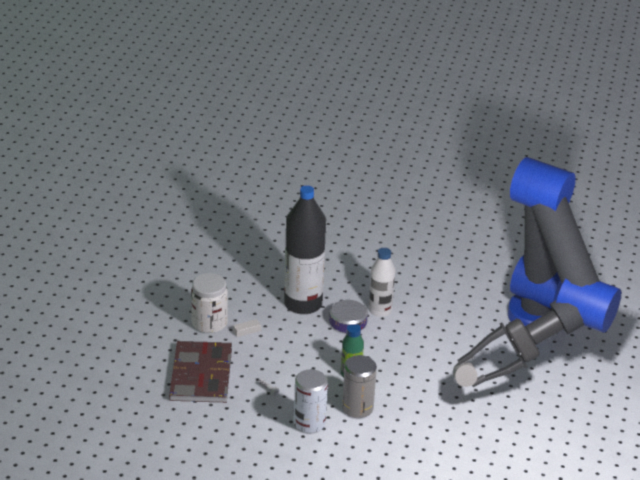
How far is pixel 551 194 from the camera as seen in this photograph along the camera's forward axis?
10.031ft

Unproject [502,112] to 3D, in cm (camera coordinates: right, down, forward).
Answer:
(49.8, -34.8, 411.4)

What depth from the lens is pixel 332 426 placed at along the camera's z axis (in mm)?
3097

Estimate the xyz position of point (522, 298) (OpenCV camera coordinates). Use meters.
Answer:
(0.452, 0.130, 3.363)

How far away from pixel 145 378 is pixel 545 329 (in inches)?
33.31

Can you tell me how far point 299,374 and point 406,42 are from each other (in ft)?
5.381

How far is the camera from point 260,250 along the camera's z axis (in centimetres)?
357.3

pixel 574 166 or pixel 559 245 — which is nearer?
pixel 559 245

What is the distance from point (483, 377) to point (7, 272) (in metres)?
1.142

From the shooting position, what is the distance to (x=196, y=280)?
328.9cm

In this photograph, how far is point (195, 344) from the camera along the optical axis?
326.6 centimetres

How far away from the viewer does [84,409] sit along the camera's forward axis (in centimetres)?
311.3

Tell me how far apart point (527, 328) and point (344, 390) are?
0.395m

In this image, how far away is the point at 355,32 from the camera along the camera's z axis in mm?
4450

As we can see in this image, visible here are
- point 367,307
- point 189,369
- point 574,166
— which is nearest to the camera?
point 189,369

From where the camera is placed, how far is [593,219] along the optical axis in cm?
372.1

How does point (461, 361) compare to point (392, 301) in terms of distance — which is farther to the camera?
point (392, 301)
